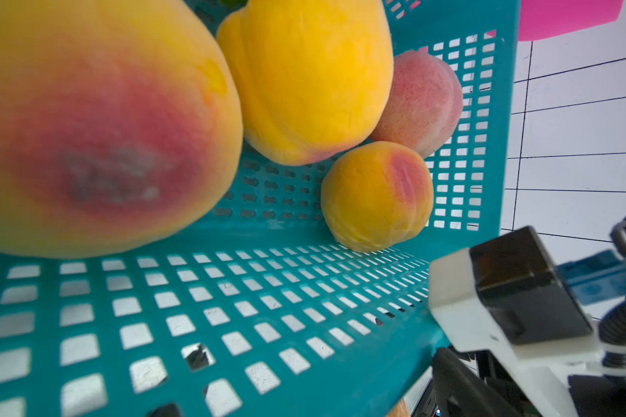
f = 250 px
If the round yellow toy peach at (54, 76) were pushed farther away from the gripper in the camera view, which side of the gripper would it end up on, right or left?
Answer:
Left.
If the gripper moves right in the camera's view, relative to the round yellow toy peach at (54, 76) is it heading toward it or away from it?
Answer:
Away from it.
